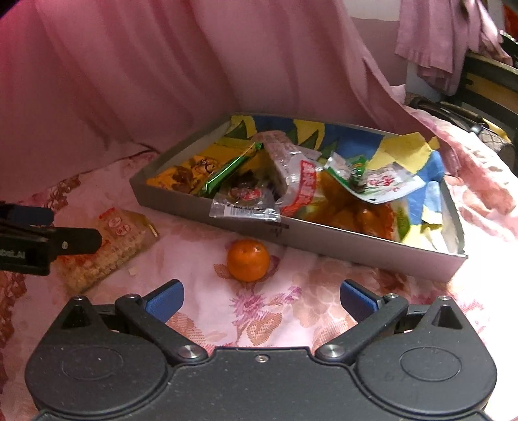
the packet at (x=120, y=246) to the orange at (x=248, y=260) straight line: 12.0 cm
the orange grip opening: 3.5 cm
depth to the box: 19.2 cm
